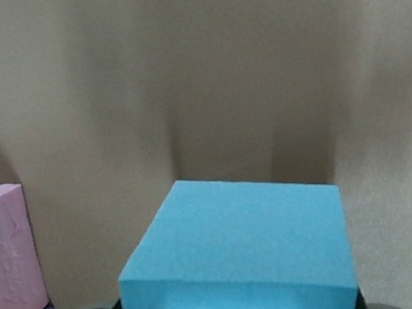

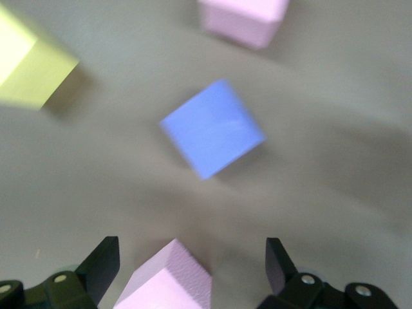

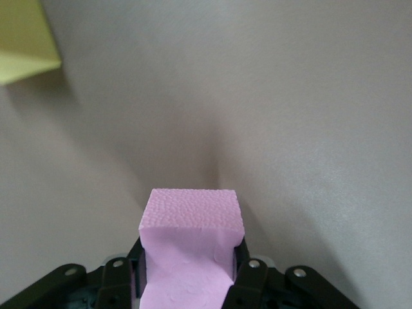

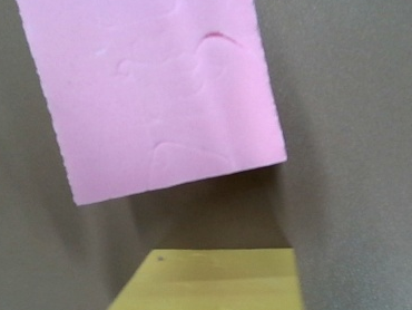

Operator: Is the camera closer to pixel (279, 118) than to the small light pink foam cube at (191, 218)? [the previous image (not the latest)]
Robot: nope
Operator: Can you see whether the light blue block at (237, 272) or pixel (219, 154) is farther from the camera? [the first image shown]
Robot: pixel (219, 154)
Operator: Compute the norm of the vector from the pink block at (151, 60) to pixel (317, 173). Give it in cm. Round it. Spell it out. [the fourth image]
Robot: nine centimetres
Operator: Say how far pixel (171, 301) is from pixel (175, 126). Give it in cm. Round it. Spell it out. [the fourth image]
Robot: six centimetres
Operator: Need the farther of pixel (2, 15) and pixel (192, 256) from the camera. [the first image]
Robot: pixel (2, 15)
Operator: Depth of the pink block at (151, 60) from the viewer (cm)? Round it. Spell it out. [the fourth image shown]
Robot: twelve centimetres
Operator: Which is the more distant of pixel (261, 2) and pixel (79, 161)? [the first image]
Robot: pixel (79, 161)
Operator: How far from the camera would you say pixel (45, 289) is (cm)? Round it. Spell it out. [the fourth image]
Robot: twenty centimetres
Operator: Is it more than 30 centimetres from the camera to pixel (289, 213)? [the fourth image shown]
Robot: nope
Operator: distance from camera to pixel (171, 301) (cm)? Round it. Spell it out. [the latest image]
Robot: thirteen centimetres
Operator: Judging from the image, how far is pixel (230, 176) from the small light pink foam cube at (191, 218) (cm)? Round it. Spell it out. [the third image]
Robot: nine centimetres
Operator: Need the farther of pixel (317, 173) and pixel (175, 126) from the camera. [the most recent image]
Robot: pixel (317, 173)
